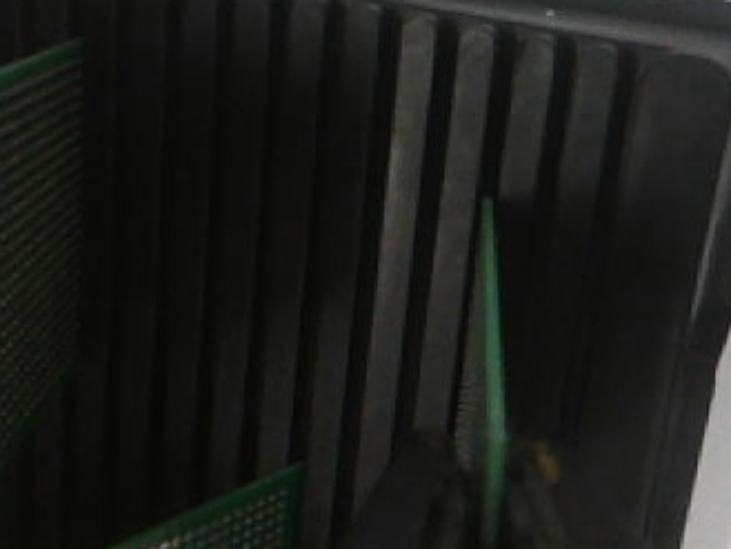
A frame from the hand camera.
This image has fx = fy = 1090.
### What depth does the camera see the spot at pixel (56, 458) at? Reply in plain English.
215 millimetres from the camera.

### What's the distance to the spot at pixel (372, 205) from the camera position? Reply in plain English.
Close to 177 millimetres.

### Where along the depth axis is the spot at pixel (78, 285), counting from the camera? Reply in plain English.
The depth is 203 millimetres.

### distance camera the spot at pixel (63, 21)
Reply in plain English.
Its depth is about 191 millimetres.

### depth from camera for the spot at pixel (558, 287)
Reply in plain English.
Roughly 166 millimetres from the viewpoint.

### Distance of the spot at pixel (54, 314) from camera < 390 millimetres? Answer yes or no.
Yes.

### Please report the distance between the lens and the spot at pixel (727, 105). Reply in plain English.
149 millimetres.

